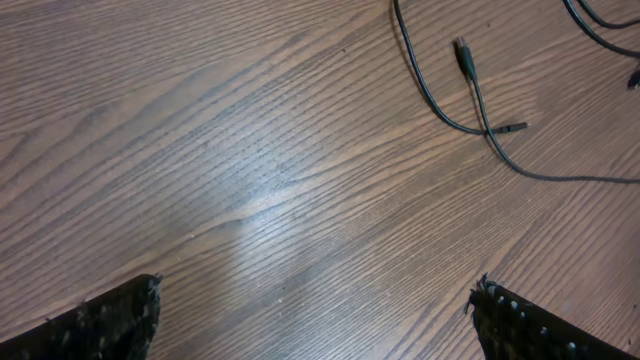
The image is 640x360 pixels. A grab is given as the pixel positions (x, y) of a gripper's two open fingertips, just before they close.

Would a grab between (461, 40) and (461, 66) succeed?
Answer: No

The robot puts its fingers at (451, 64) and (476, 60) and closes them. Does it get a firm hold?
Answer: Yes

